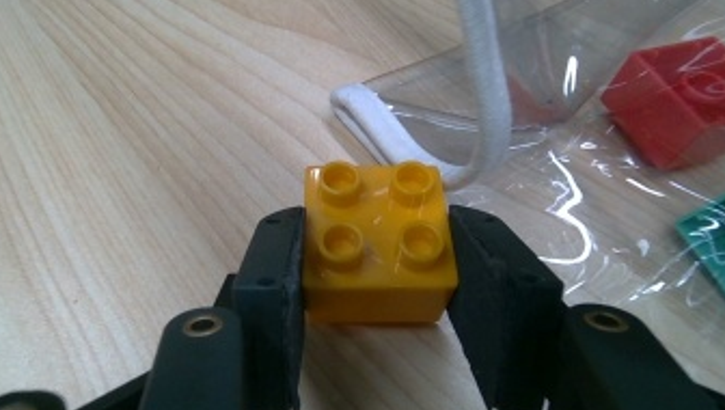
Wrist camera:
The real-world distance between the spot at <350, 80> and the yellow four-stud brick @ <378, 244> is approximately 86 millimeters.
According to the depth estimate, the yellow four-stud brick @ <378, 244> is 88 millimeters from the camera.
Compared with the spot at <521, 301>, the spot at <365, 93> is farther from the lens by 71 millimeters.
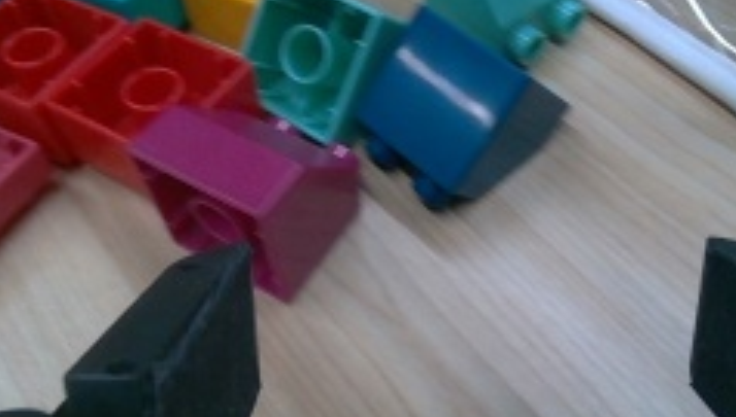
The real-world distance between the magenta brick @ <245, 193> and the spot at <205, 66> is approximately 47 millimeters.
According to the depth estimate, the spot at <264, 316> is 140 millimeters from the camera.
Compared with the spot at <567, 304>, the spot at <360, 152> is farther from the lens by 26 millimeters.
